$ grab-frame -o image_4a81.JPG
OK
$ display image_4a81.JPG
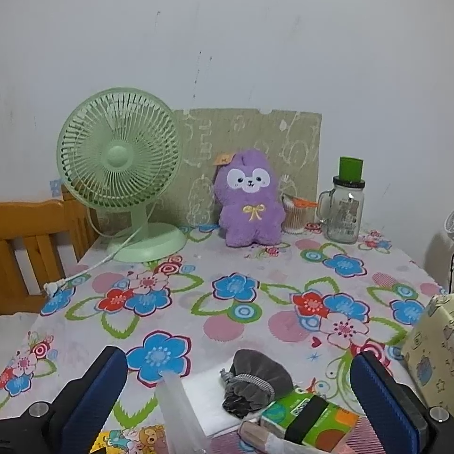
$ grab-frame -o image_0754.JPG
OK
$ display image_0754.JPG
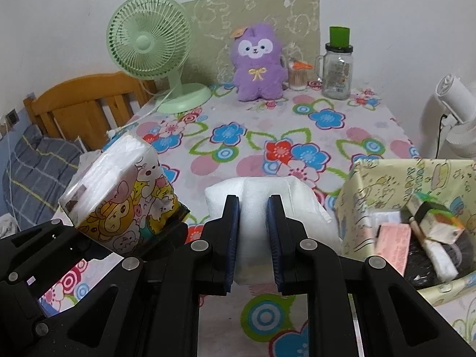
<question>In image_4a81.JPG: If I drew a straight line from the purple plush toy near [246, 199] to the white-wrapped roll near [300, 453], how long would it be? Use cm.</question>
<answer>Roughly 48.4 cm.</answer>
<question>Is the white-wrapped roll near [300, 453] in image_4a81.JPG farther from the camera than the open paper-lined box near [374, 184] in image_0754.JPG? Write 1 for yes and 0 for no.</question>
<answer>0</answer>
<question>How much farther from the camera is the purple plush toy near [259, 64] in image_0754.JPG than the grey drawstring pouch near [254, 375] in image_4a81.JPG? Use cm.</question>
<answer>30.0 cm.</answer>
